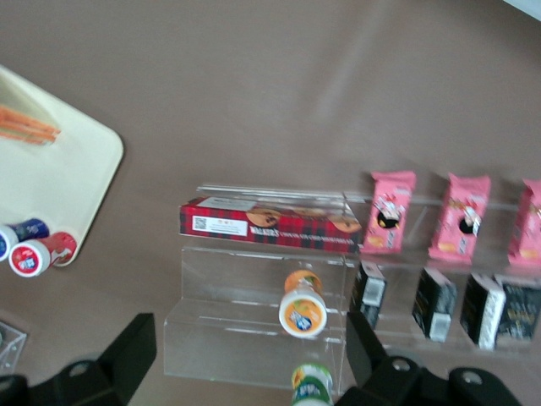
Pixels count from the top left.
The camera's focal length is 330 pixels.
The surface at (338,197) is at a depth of 20.6 inches.
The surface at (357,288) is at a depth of 16.4 inches.
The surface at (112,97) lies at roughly 21.0 inches from the camera.
